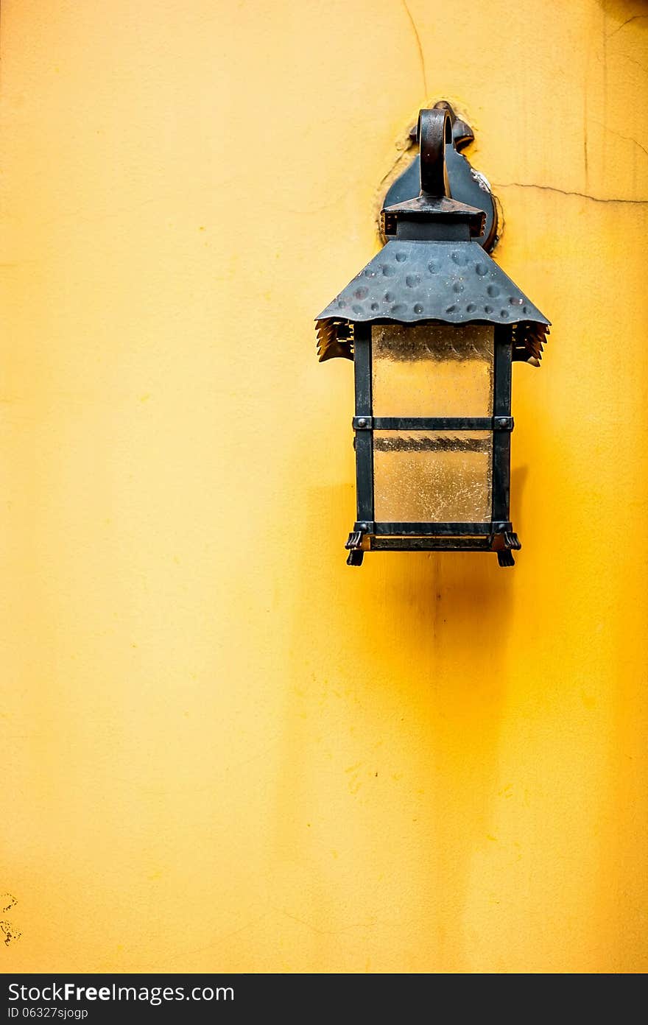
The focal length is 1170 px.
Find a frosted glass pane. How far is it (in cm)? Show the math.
Pixel: (433, 370)
Edges: (373, 369), (492, 370)
Apparent size = √((492 - 373)² + (370 - 369)²) = 119 px
Physical size ≈ 9.8 cm
Distance = focal length × physical size / apparent size = 1170 × 9.8 / 119 = 96.4 cm
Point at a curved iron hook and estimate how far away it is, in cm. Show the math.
Pixel: (434, 151)
Edges: (434, 109), (435, 196)
Apparent size = √((435 - 434)² + (196 - 109)²) = 87 px
Physical size ≈ 7.2 cm
Distance = focal length × physical size / apparent size = 1170 × 7.2 / 87 = 96.8 cm
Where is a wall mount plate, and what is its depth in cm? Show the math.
Pixel: (457, 178)
Edges: (411, 130), (498, 240)
Apparent size = √((498 - 411)² + (240 - 130)²) = 140 px
Physical size ≈ 13.3 cm
Distance = focal length × physical size / apparent size = 1170 × 13.3 / 140 = 111.2 cm
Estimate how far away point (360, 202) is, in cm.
113.6
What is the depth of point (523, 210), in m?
1.127
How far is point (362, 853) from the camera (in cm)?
112.5
